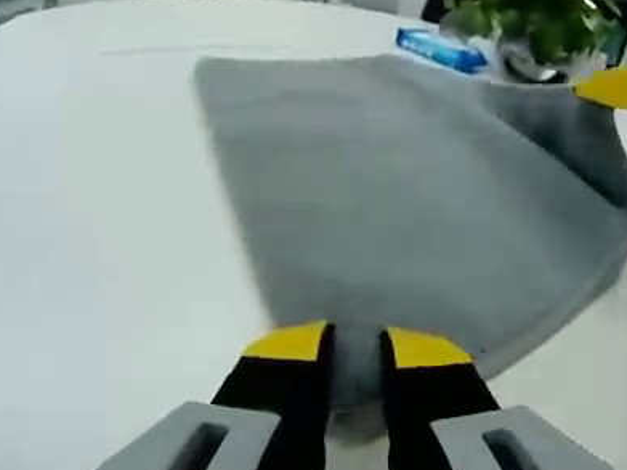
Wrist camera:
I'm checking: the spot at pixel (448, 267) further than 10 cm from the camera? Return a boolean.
True
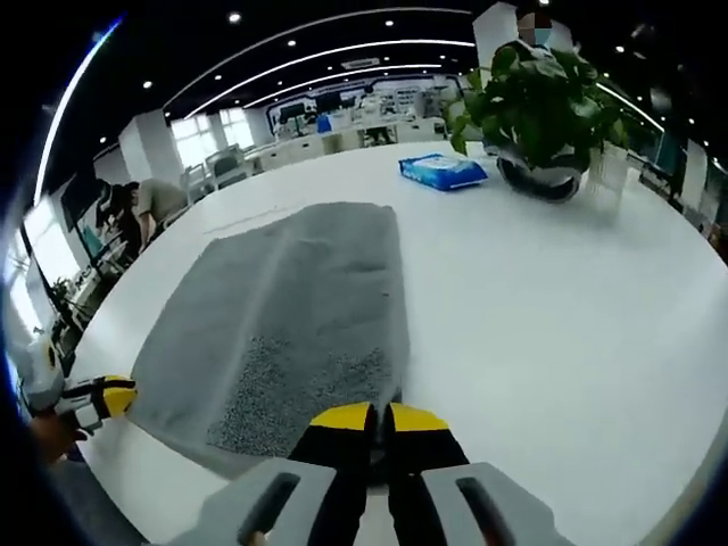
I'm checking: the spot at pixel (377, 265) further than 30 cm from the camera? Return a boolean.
False
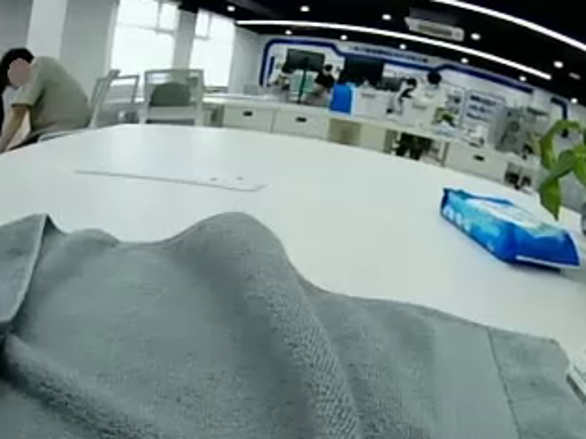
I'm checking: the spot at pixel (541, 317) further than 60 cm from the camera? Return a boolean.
False
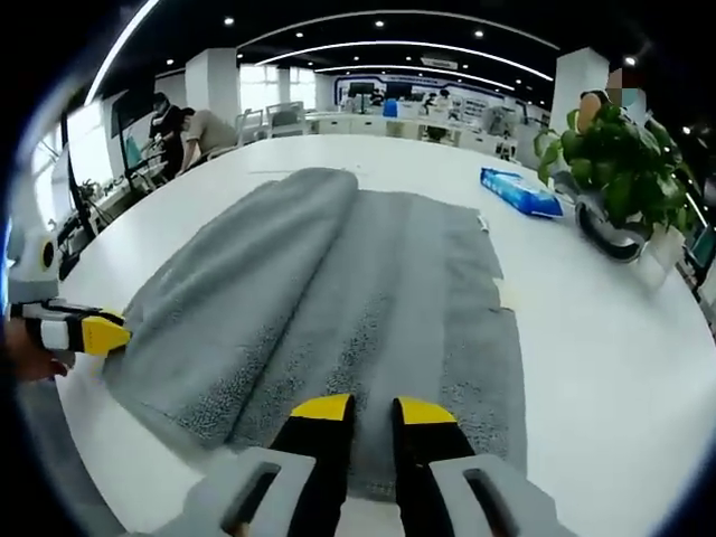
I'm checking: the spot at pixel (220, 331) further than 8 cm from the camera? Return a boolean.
True
